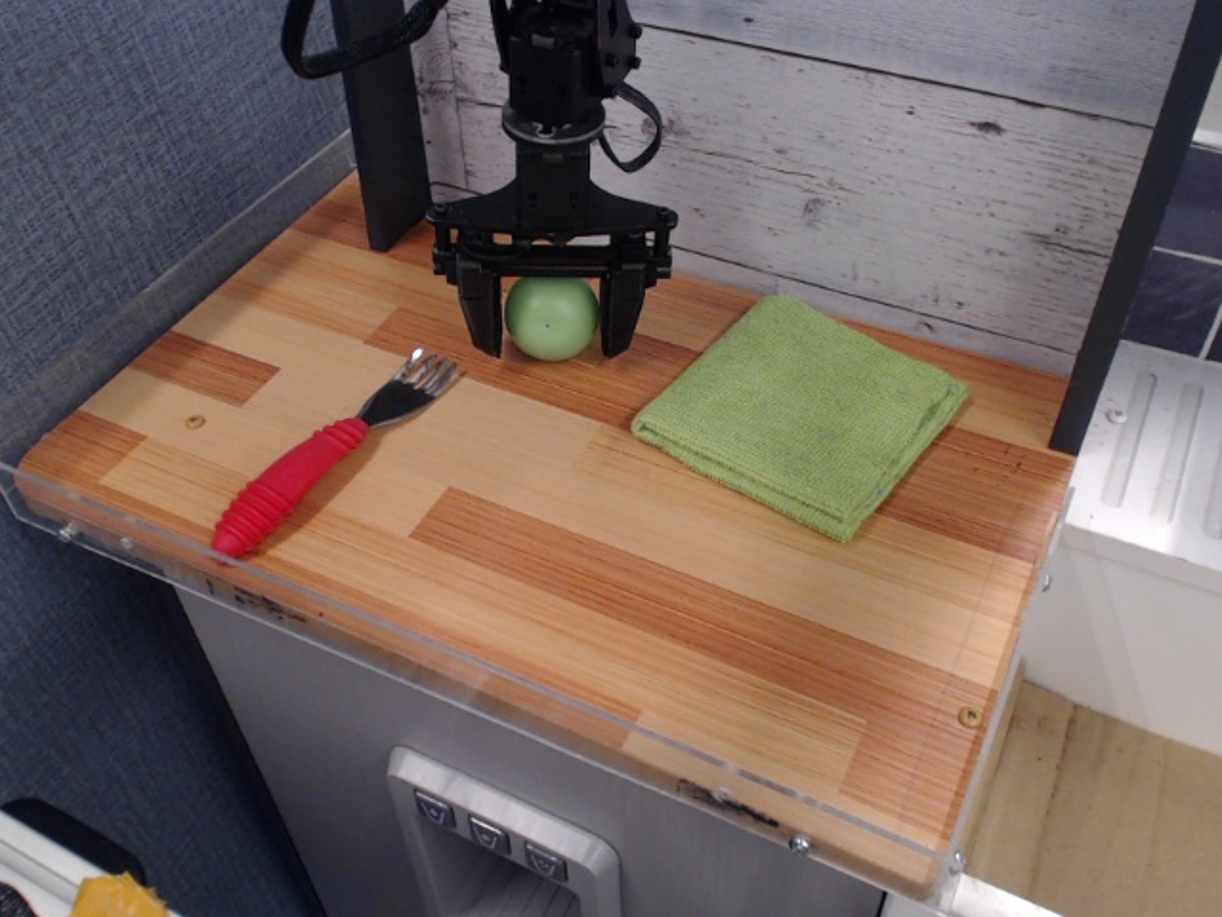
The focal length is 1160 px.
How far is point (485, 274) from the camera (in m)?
0.479
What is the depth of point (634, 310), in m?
0.495
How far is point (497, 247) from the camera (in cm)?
49.0
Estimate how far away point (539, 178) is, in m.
0.452
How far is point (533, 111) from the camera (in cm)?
43.5
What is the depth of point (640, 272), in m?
0.481
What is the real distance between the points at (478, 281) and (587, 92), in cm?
9.3
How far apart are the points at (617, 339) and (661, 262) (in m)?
0.040
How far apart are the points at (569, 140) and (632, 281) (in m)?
0.073
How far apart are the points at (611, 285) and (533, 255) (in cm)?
3.5
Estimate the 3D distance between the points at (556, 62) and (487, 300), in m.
0.109
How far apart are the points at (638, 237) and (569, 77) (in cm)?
8.5
